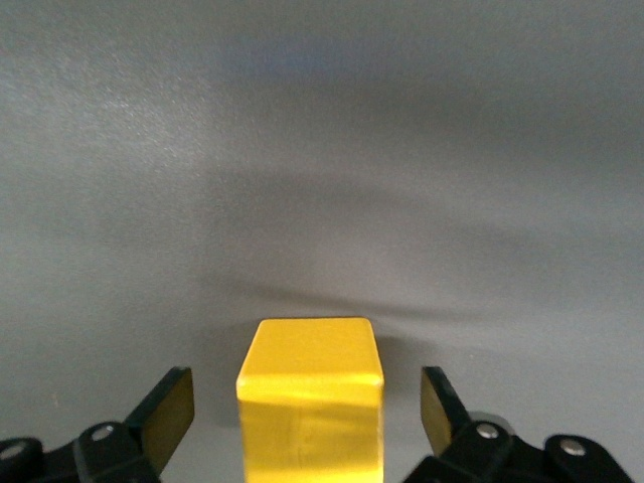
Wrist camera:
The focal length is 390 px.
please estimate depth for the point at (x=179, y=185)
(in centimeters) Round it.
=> 16
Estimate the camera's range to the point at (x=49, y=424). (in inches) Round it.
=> 7
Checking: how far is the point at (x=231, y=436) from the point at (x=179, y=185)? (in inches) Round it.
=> 5
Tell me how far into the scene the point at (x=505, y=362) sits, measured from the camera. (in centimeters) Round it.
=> 18
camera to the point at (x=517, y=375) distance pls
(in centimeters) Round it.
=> 18
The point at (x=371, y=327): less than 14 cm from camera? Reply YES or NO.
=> NO
